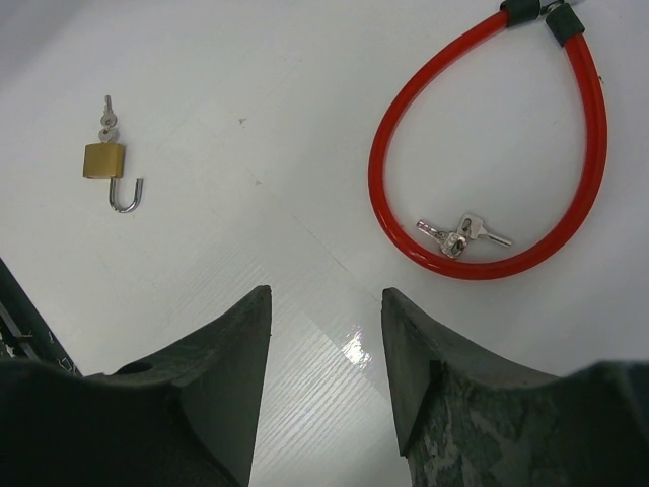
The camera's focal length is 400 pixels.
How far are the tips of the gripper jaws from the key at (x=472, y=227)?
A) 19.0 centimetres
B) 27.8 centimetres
A
